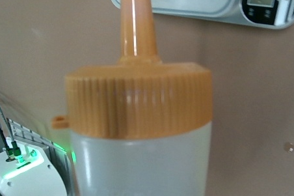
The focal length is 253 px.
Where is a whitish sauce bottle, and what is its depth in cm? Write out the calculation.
Pixel: (140, 177)
Edges: (67, 105), (212, 105)
Apparent size = 212 - 67 = 145 px
Physical size ≈ 5.1 cm
Depth = focal length * physical size / apparent size = 253 * 5.1 / 145 = 8.9 cm
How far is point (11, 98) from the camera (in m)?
0.57
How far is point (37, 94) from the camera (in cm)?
50.5
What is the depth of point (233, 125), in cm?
29.6
